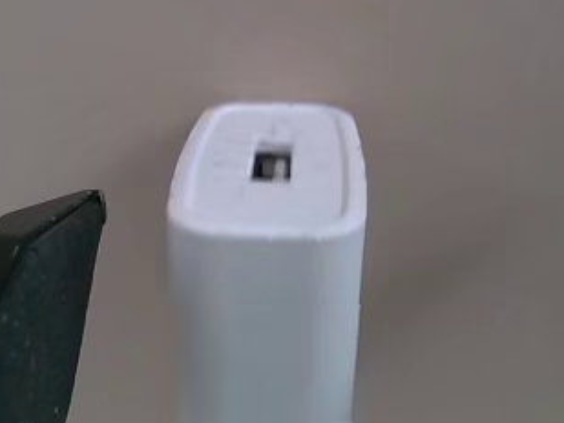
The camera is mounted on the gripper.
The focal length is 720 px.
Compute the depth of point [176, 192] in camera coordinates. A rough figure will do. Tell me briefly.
Maybe 10 centimetres.

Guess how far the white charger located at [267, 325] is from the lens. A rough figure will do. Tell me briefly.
Close to 9 centimetres.

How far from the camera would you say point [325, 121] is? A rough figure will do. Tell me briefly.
Roughly 11 centimetres.

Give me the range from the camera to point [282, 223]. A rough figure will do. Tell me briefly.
That's 9 centimetres.

